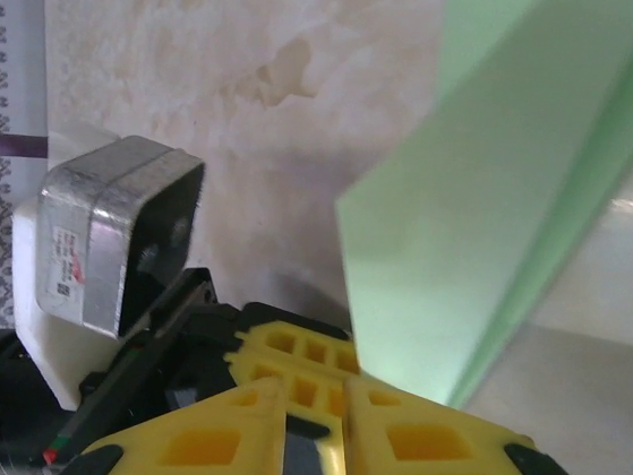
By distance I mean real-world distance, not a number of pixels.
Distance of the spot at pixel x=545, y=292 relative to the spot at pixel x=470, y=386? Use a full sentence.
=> The spot at pixel x=470, y=386 and the spot at pixel x=545, y=292 sit about 1.5 inches from each other.
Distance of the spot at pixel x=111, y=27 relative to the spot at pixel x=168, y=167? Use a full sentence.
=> The spot at pixel x=168, y=167 and the spot at pixel x=111, y=27 sit about 12.9 inches from each other.
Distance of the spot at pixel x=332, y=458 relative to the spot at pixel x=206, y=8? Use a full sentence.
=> The spot at pixel x=206, y=8 and the spot at pixel x=332, y=458 sit about 9.3 inches from each other.
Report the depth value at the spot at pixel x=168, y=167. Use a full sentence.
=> From the viewpoint of this photo, the spot at pixel x=168, y=167 is 4.6 inches away.
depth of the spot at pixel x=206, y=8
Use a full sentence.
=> The z-distance from the camera to the spot at pixel x=206, y=8 is 9.7 inches.
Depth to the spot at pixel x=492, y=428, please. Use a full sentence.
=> The camera sees the spot at pixel x=492, y=428 at a depth of 2.7 inches.
